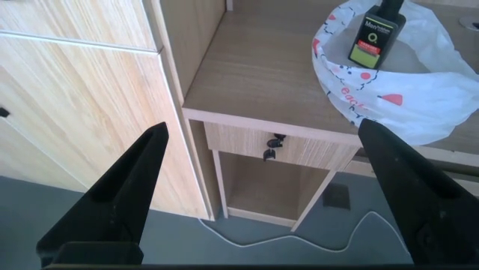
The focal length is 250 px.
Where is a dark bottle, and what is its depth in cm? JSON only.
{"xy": [383, 22], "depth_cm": 42.2}
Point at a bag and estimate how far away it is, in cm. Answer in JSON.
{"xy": [416, 96], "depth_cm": 31.7}
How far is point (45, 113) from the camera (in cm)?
53.8
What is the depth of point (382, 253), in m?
0.976
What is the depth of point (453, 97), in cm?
31.8
